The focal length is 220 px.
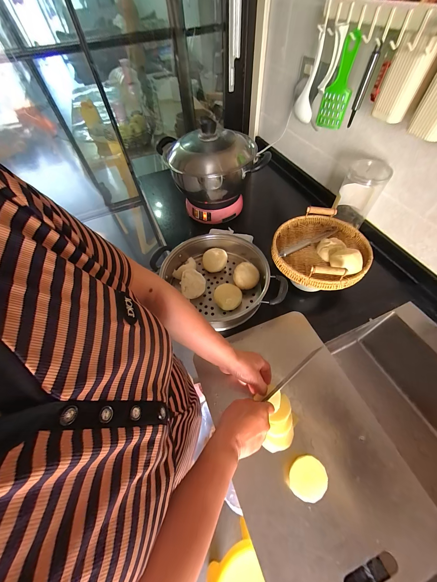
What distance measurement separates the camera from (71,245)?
0.645 feet

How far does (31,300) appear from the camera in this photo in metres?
0.150

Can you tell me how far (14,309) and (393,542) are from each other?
23.02 inches

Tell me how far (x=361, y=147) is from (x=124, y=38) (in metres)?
0.897

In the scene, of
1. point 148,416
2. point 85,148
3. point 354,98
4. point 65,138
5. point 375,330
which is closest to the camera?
point 148,416

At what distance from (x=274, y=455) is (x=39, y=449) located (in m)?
0.407

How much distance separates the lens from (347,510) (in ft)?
1.170

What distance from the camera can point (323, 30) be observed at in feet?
1.652

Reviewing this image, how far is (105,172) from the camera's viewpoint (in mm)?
2055

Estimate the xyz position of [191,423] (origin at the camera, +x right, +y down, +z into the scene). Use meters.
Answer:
(-0.043, 0.209, 0.340)

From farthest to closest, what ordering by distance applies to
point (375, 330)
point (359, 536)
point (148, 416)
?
point (375, 330) > point (359, 536) > point (148, 416)

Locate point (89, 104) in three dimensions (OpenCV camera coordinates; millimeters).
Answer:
(-738, -1069, 1237)

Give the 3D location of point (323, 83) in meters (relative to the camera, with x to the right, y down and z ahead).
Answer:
(0.267, -0.527, 0.549)

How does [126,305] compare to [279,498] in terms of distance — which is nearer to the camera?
[126,305]

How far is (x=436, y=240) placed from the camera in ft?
1.710

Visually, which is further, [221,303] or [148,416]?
[221,303]

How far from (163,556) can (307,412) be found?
0.330m

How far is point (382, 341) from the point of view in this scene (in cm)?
61.1

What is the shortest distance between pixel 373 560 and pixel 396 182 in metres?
0.746

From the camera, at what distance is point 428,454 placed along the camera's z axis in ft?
1.667

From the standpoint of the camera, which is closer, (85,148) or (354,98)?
(354,98)

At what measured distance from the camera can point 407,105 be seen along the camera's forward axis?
1.443 ft

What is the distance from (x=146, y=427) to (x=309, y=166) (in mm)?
932
